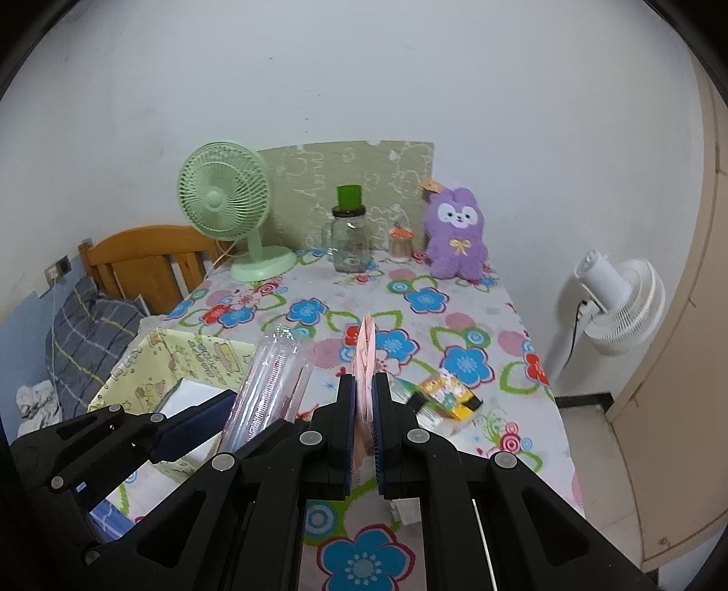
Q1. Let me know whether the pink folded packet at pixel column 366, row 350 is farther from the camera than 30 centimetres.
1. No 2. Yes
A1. 1

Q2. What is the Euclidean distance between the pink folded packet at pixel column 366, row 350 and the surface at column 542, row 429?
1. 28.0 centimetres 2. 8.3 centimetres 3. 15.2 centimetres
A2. 1

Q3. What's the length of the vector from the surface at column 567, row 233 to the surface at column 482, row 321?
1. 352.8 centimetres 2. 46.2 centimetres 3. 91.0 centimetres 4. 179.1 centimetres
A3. 2

